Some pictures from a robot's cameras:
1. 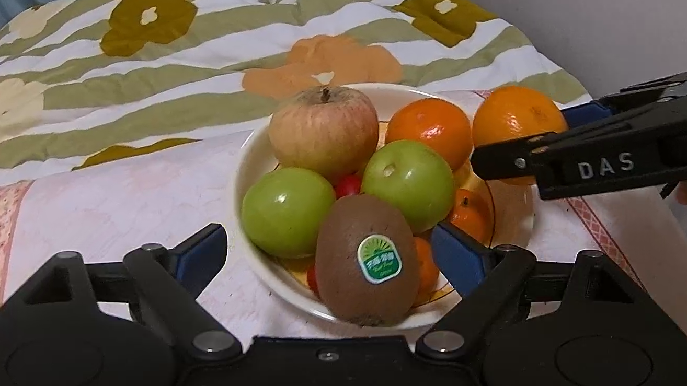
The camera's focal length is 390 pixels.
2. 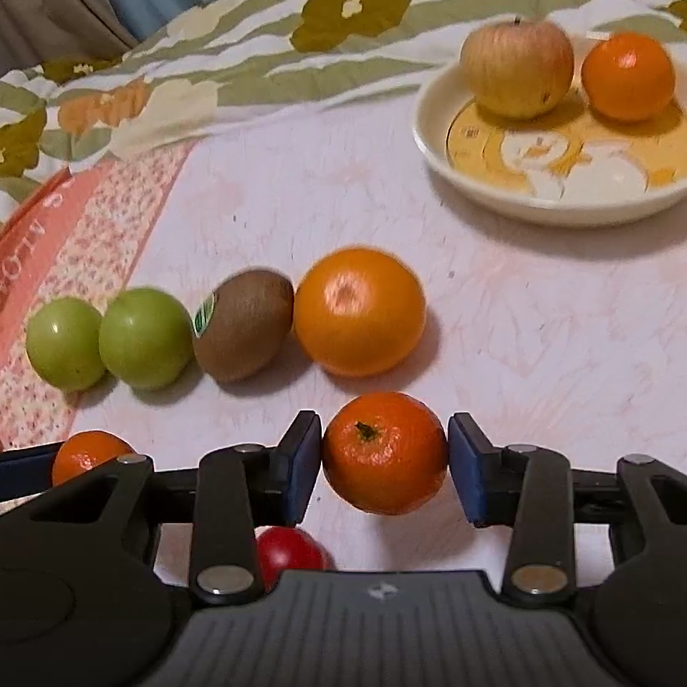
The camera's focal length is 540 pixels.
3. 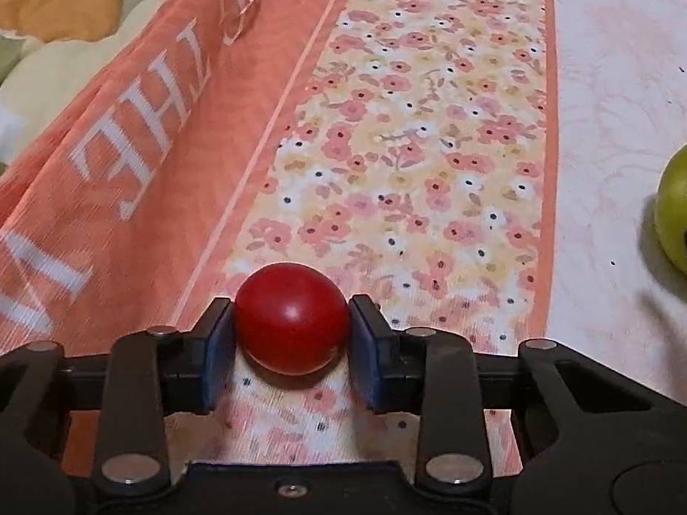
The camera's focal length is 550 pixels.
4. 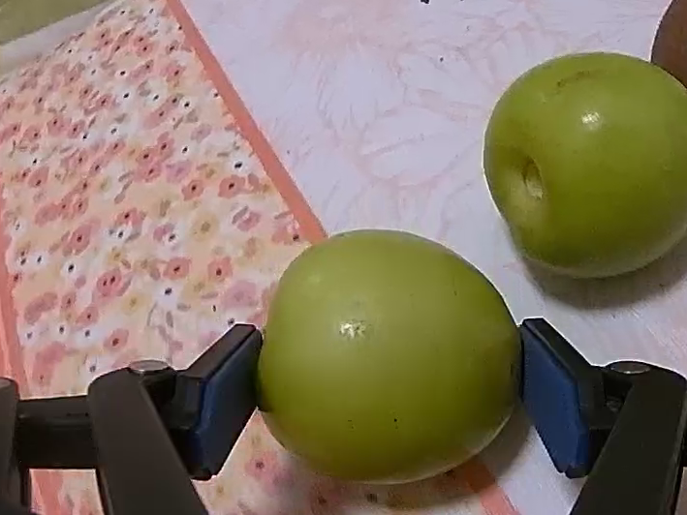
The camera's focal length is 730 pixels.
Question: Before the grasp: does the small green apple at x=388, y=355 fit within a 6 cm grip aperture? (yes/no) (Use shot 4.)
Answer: Yes.

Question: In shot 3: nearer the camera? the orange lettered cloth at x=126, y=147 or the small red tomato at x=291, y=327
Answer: The small red tomato.

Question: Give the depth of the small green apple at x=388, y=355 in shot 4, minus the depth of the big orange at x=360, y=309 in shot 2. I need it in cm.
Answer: -9.5 cm.

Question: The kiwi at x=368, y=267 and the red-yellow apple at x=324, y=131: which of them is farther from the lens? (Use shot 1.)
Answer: The red-yellow apple.

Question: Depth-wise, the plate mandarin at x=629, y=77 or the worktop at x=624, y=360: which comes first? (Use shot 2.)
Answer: The worktop.

